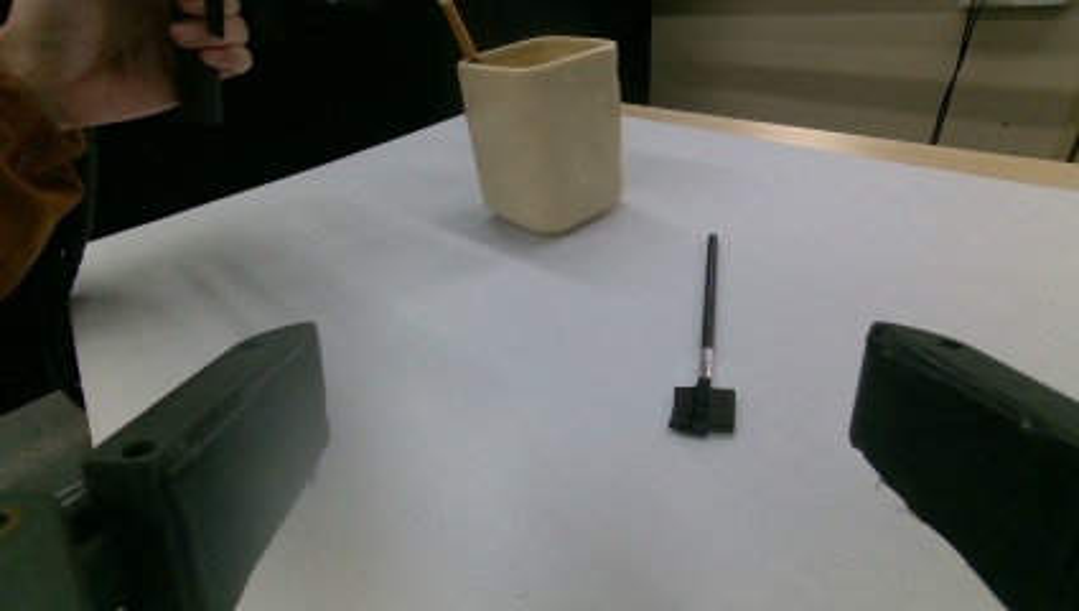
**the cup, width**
Width-wise, the cup comes in at 9.7 centimeters.

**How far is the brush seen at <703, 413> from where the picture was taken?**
The camera is separated from the brush seen at <703, 413> by 22.1 centimeters.

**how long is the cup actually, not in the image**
The longest side of the cup is approximately 13.8 centimeters.

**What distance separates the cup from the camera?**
The z-distance from the camera to the cup is 31.6 centimeters.

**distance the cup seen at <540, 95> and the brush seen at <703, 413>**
The straight-line distance between the cup seen at <540, 95> and the brush seen at <703, 413> is 20.0 centimeters.

